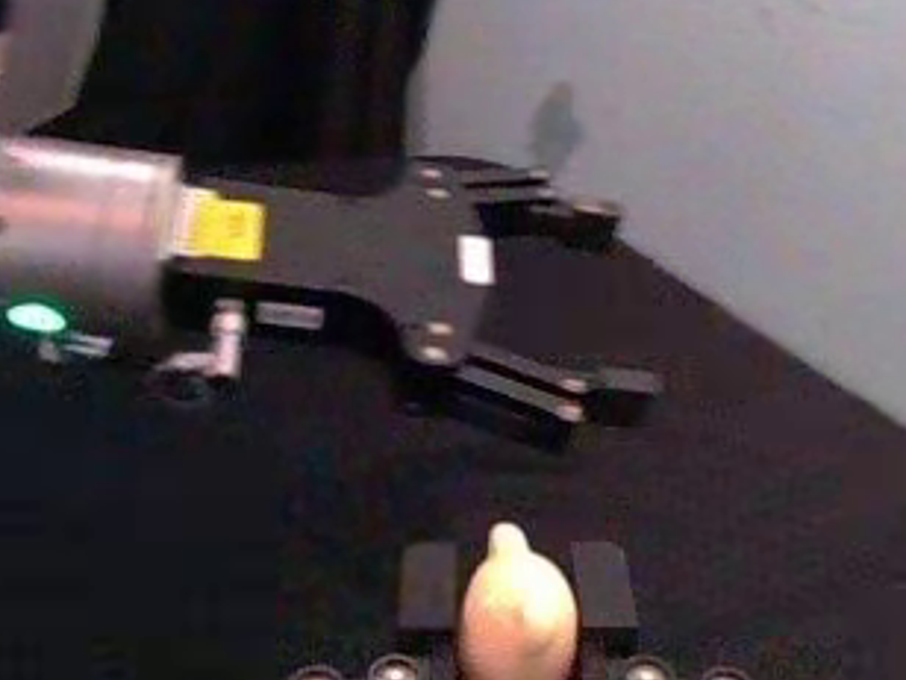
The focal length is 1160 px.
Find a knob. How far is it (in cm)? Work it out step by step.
Position in the image: (516, 619)
Endpoints: (459, 611), (578, 631)
Apparent span = √((578 − 459)² + (631 − 611)²) = 121 px
Physical span ≈ 1.5 cm
Distance from the camera = focal length × physical span ÷ apparent span = 1160 × 1.5 ÷ 121 = 14.4 cm
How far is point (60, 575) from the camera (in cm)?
41.2
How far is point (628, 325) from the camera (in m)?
0.651
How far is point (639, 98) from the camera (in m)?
0.751
